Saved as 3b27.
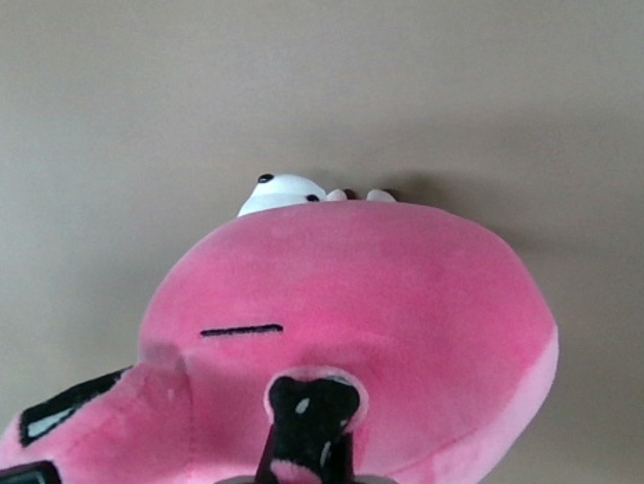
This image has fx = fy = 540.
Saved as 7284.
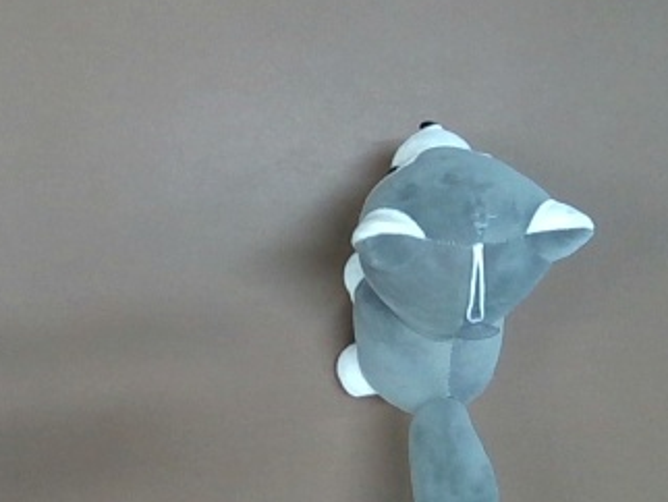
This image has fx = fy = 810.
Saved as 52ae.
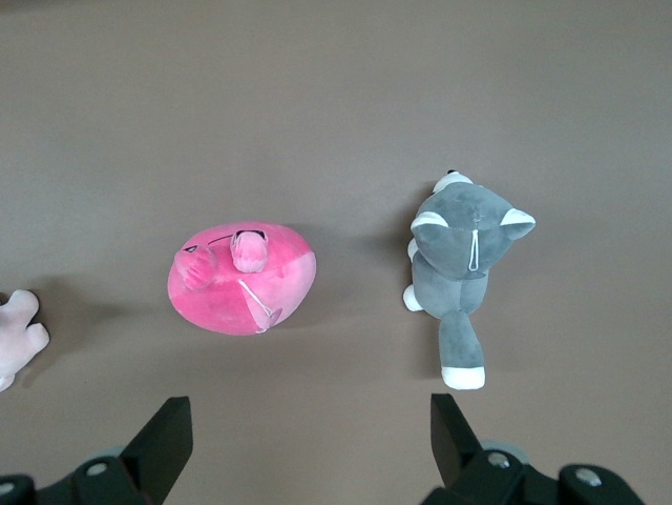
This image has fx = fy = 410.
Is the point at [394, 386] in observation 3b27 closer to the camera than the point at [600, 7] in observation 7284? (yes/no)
Yes
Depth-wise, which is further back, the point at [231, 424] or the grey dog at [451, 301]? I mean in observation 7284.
point at [231, 424]
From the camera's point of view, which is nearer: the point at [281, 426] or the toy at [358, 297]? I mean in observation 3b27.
point at [281, 426]
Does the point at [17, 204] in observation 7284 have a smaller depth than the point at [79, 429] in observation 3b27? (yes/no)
No
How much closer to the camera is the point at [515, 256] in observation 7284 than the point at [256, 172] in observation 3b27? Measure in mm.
138
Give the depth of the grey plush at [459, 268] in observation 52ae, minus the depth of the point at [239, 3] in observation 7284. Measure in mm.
-116
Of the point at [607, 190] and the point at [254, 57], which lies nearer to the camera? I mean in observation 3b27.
point at [607, 190]
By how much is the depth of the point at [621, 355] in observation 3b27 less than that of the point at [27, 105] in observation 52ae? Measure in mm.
147
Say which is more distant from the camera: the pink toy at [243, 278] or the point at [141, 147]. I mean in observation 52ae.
point at [141, 147]
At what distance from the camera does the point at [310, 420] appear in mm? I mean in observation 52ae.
620
